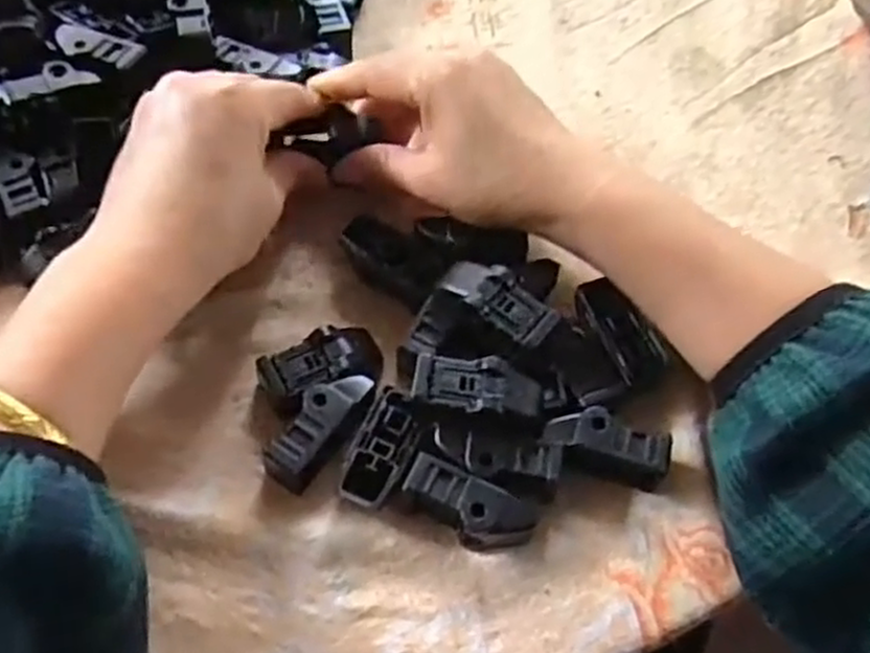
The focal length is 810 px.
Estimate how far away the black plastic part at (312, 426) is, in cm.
30.7
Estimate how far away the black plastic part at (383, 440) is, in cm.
30.4
